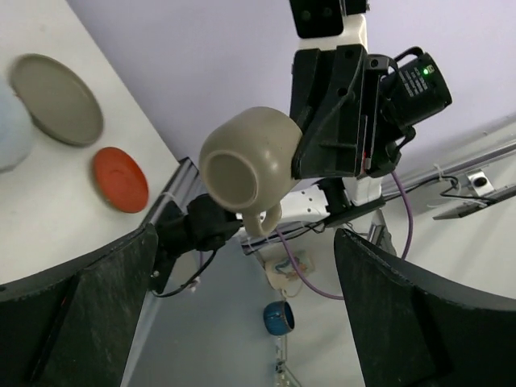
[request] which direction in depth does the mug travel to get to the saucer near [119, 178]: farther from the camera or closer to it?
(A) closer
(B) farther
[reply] B
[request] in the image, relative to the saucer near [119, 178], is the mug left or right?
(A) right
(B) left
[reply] A
